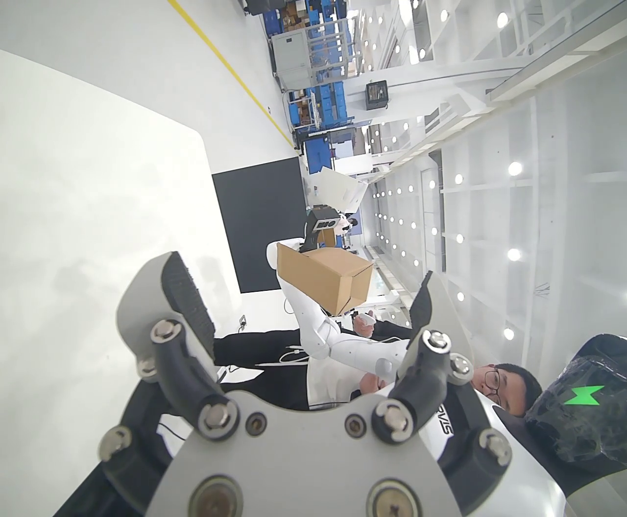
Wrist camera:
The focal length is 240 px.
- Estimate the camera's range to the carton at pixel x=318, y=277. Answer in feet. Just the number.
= 1.3
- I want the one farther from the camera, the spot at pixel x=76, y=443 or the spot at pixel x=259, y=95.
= spot at pixel x=259, y=95
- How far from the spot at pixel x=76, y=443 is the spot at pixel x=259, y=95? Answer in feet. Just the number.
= 14.8
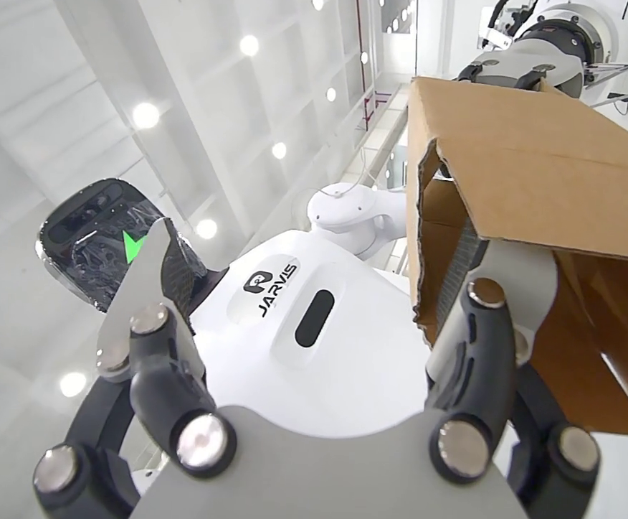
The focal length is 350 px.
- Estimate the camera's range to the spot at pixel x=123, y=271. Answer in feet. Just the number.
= 1.6
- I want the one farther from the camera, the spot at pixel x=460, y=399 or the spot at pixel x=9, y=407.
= spot at pixel x=9, y=407
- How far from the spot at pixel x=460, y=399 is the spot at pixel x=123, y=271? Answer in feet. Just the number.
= 1.6
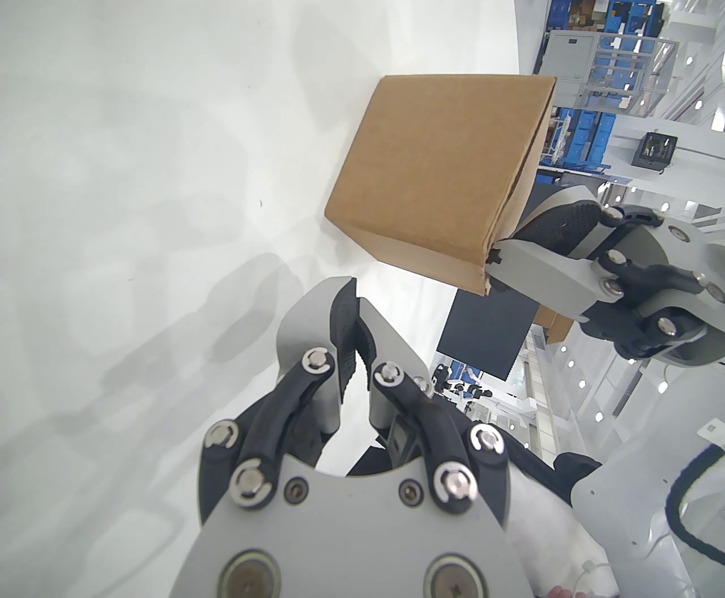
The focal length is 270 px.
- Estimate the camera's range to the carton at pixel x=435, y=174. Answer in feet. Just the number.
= 0.4
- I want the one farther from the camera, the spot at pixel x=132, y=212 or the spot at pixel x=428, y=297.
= spot at pixel x=428, y=297
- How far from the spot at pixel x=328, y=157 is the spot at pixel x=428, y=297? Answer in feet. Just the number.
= 1.0
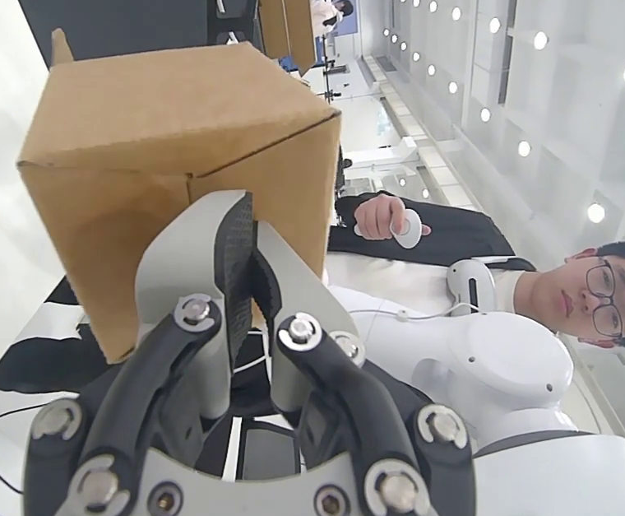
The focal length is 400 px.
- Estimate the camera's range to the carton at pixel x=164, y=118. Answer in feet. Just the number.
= 0.3
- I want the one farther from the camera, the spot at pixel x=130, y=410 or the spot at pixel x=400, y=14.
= spot at pixel x=400, y=14
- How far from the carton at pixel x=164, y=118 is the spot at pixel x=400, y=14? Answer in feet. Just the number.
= 28.1
